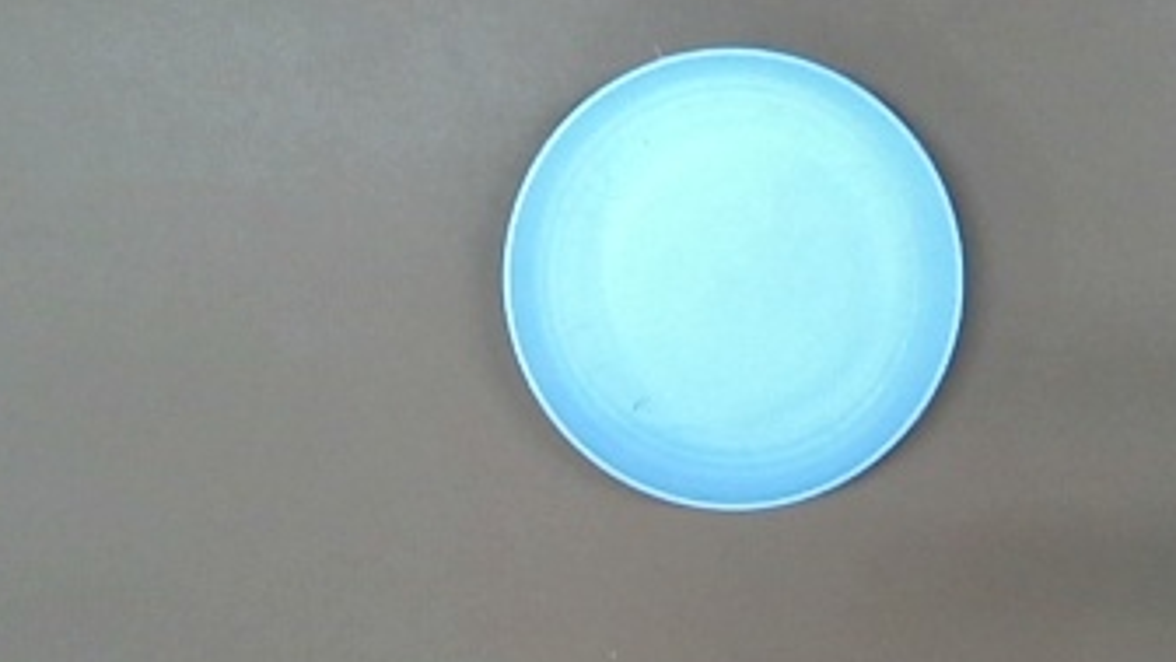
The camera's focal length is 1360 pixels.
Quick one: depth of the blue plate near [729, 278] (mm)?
604

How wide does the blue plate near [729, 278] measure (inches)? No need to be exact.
8

